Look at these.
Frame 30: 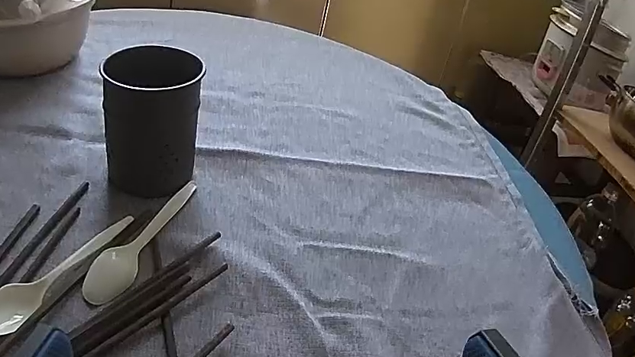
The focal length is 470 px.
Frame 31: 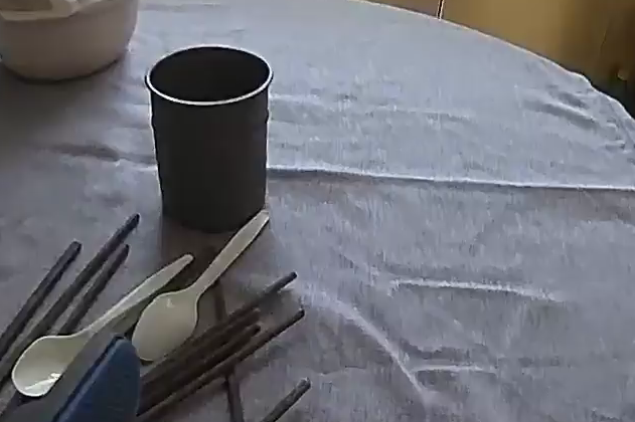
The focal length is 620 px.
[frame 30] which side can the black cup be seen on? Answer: left
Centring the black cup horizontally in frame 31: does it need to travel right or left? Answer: right
